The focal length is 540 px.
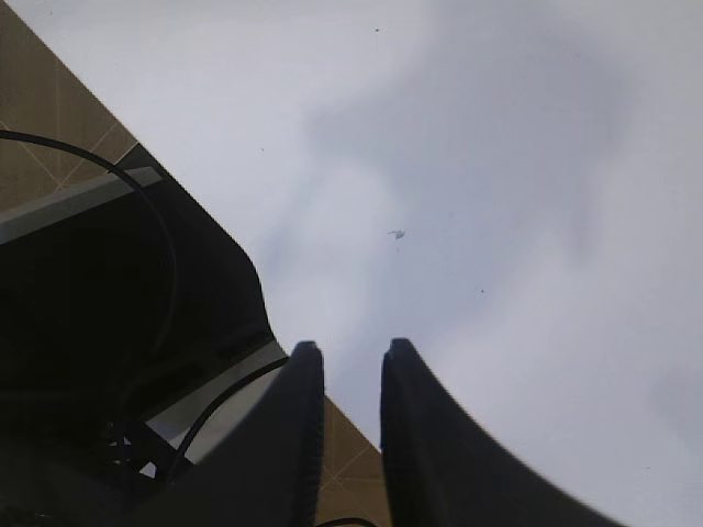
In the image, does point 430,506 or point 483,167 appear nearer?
point 430,506

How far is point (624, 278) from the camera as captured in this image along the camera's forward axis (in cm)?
29.8

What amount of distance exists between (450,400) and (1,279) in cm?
55.5

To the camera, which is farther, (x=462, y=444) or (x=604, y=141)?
(x=604, y=141)

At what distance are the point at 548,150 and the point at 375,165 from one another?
0.097 m

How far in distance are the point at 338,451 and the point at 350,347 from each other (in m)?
1.002

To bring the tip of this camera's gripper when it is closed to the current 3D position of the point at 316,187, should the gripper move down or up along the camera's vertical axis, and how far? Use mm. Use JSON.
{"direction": "up", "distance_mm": 58}

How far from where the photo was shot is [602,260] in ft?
0.979

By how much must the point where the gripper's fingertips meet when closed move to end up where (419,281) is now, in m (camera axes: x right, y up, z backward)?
(0.039, 0.003, -0.190)

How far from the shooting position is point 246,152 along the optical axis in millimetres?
322

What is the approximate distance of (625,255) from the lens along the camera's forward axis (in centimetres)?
29.7

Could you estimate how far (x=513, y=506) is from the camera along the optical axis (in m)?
0.062

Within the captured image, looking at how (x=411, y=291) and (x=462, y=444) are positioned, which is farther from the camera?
(x=411, y=291)

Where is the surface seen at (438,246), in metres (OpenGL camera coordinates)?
(0.049, -0.002, -0.309)

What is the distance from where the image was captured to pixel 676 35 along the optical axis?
28.9 cm

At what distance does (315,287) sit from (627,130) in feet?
0.635

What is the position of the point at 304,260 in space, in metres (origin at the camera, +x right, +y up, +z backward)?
(-0.029, -0.011, -0.320)

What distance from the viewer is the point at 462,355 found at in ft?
1.016

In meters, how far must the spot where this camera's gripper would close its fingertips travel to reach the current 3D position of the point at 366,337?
0.198

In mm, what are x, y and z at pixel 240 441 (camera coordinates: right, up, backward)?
(-17, -29, -79)

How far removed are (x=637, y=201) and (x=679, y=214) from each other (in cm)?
2.2

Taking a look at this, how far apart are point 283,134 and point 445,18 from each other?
11.3 cm

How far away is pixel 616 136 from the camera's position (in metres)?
0.295

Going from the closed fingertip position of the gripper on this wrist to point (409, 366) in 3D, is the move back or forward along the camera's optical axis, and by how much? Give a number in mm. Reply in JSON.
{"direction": "back", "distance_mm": 19}

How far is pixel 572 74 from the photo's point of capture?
0.973 feet
